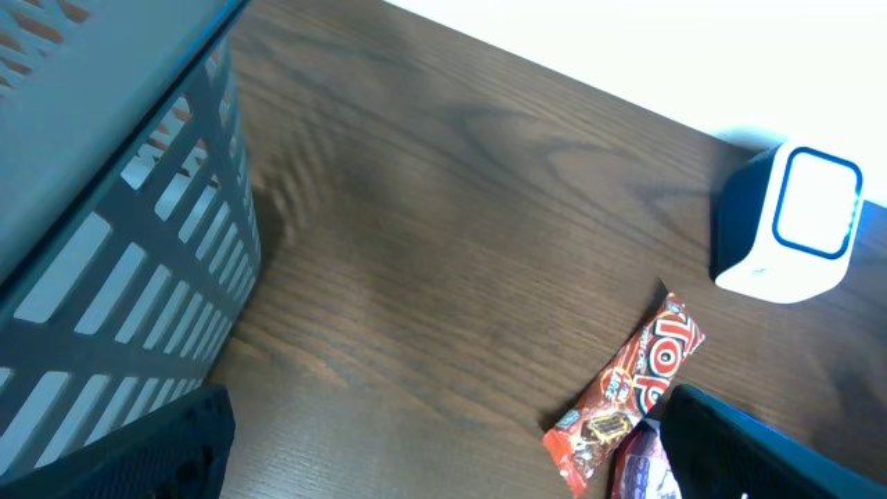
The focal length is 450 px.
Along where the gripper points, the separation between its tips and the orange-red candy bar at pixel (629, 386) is 19 centimeters.
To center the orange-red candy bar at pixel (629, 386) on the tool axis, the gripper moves 14 centimeters right and 17 centimeters down.
